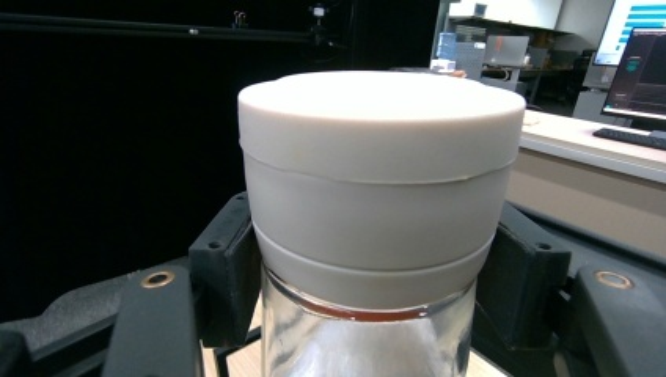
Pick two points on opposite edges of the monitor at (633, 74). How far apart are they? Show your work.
Actual span: about 41.8 cm
Endpoints: (633, 29), (633, 126)
Apparent span = 126 - 29 = 97 px
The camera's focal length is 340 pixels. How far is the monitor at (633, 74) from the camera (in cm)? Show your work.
Depth = focal length * actual span / apparent span = 340 * 41.8 / 97 = 146.5 cm
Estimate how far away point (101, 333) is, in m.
0.066
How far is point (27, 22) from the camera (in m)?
0.879
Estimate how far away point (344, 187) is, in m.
0.057
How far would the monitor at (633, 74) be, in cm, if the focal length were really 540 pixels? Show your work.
Depth = focal length * actual span / apparent span = 540 * 41.8 / 97 = 232.7 cm
